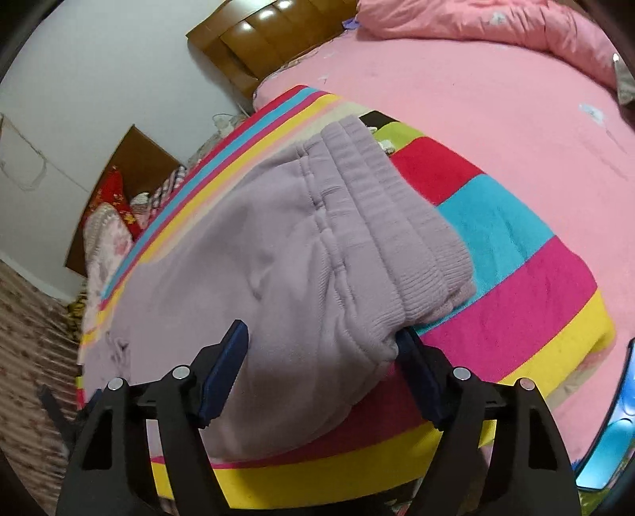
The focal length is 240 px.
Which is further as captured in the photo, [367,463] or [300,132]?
[300,132]

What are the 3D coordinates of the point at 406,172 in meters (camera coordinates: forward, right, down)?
(0.170, 0.067, -0.070)

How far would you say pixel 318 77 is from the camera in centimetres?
63.3

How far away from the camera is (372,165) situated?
0.148 meters

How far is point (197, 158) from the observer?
121.2 centimetres

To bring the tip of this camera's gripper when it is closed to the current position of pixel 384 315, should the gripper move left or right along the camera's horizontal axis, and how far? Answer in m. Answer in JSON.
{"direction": "right", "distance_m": 0.026}

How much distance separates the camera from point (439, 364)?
75 millimetres

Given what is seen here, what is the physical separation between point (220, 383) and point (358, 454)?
0.085m

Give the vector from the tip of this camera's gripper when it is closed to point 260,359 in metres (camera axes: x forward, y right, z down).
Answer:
(-0.012, -0.031, 0.012)

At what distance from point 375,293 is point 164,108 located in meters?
1.637

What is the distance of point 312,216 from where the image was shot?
0.477 feet

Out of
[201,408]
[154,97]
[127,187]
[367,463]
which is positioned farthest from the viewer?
[127,187]

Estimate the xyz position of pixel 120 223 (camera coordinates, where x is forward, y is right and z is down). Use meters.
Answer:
(1.024, -1.106, -0.227)

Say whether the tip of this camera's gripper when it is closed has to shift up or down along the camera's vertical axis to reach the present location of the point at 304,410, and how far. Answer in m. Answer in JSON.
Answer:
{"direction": "down", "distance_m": 0.031}

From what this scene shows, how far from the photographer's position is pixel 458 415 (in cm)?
5.2

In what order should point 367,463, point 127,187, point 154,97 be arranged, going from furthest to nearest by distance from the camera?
point 127,187 → point 154,97 → point 367,463

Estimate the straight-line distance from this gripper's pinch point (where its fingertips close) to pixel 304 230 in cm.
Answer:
5.8

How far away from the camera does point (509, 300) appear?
0.101 m

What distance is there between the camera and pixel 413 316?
0.315 feet

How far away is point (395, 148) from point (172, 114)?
5.067ft

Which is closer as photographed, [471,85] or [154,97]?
[471,85]

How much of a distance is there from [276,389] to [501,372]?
0.378 ft

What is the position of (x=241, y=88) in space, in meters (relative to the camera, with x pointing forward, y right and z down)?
(1.040, -0.423, -0.958)

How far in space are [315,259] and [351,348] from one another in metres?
0.049

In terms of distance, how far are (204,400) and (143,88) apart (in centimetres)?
167.2

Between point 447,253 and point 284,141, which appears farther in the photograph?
point 284,141

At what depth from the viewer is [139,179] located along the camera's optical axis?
1.247 metres
